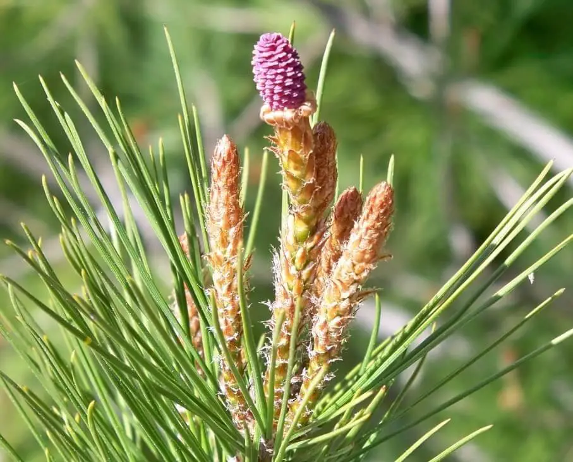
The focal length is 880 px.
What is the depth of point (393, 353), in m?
0.16
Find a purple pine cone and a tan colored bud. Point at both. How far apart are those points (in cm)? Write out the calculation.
Purple pine cone: at (278, 72), depth: about 13.6 cm
Tan colored bud: at (225, 264), depth: about 15.3 cm
Difference in the image plane: about 3.2 cm
Depth difference = 15.3 - 13.6 = 1.7 cm
Total distance = sqrt(difference in the image plane^2 + depth difference^2) = sqrt(3.2^2 + 1.7^2) = 3.6 cm
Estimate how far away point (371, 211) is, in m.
0.14
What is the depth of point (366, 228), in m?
0.14
